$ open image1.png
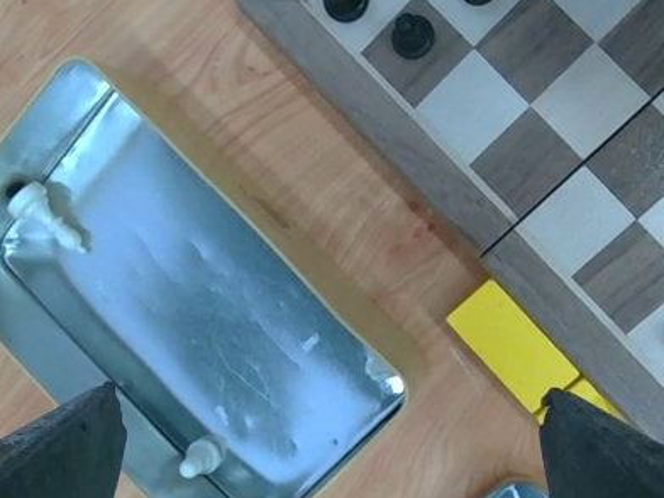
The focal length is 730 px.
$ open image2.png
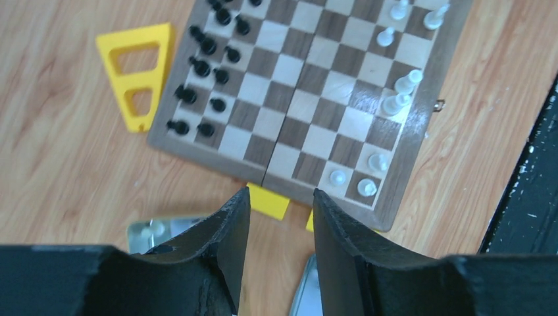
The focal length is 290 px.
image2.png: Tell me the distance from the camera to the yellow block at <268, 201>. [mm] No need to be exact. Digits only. 309
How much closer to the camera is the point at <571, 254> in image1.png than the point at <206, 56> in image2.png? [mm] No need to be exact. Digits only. 47
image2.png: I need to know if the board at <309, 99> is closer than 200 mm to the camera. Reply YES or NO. NO
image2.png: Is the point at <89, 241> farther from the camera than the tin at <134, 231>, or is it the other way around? point at <89, 241>
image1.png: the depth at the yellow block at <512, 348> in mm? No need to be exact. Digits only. 280
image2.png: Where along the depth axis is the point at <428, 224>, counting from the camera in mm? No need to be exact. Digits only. 315
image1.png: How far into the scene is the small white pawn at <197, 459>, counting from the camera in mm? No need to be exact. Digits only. 321
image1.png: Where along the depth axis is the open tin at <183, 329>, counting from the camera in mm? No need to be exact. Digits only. 338
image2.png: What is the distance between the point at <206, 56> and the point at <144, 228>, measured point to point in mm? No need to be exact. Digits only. 199
